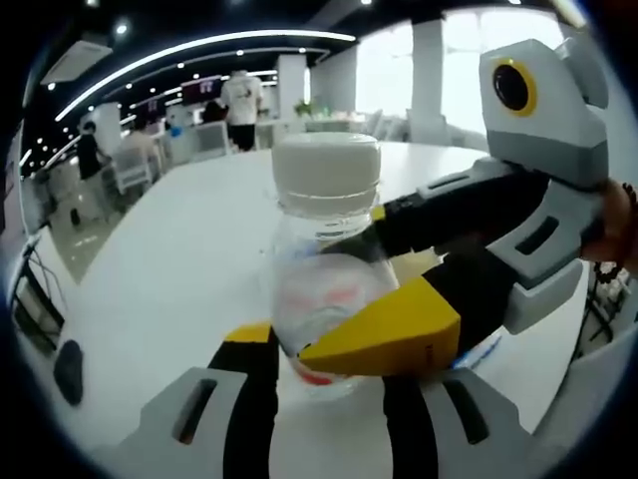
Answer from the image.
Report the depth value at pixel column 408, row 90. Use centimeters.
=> 260.9
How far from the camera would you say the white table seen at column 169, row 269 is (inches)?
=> 9.9
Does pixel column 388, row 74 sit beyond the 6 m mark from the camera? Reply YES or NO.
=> NO
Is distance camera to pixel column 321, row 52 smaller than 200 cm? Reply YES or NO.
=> NO
